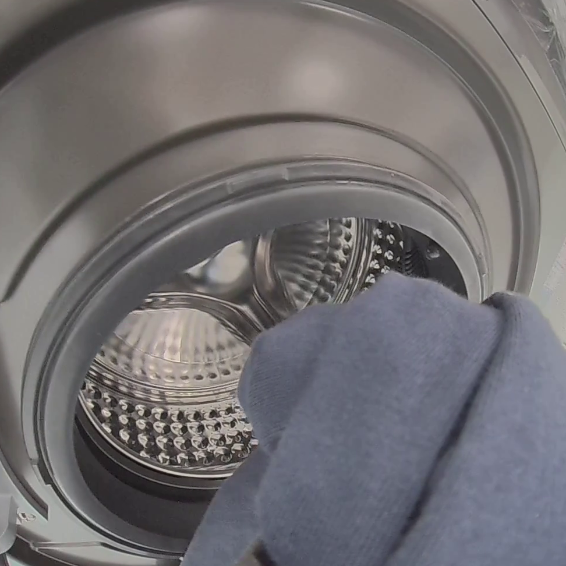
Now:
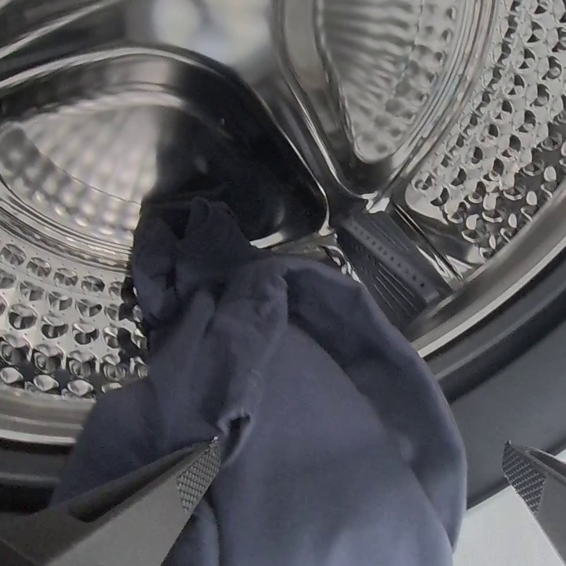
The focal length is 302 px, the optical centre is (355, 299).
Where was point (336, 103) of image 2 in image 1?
[285, 302]
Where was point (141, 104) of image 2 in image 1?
[181, 313]
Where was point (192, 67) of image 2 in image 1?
[209, 294]
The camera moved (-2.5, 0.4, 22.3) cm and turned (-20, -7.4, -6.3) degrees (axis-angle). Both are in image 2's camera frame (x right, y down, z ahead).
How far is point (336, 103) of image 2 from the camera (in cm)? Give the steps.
Match in image 1: (285, 302)
Lens distortion: too large to triangulate
Depth by eye ≈ 24.1 cm
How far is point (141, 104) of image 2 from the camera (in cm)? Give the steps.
Match in image 1: (181, 313)
Lens distortion: too large to triangulate
Depth by eye ≈ 17.3 cm
